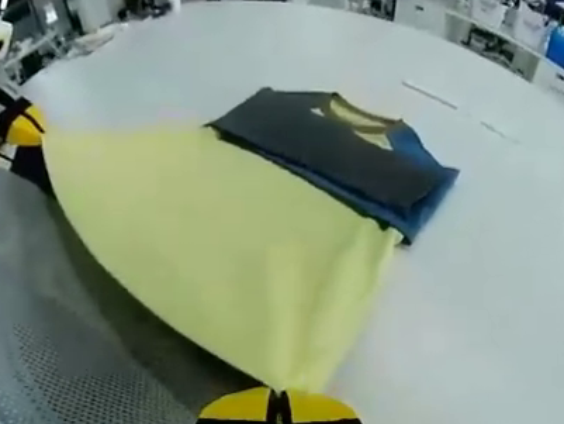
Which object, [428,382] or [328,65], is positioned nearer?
[428,382]

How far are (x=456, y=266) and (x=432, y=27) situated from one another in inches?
94.03

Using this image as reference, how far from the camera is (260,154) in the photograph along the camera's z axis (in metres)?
0.37

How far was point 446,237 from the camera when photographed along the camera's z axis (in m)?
0.30

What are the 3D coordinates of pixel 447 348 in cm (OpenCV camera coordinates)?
(15.1, 11.6, 21.7)

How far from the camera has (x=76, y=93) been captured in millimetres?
658

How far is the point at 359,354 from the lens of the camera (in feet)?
0.73

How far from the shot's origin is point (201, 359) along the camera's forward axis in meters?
0.21

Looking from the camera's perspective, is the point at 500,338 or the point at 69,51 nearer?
the point at 500,338

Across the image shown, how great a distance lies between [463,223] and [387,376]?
0.678ft

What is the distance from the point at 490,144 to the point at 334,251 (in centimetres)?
39.1

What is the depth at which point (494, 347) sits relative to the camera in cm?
21.1

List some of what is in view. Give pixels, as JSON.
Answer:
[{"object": "very large round white table", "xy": [537, 272]}]

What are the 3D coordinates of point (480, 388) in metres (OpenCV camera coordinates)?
(0.181, 0.148, 0.188)

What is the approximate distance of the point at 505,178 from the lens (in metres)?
0.36

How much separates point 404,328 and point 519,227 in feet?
0.78

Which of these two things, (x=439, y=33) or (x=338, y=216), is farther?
(x=439, y=33)

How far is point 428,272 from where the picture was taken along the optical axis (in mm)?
269
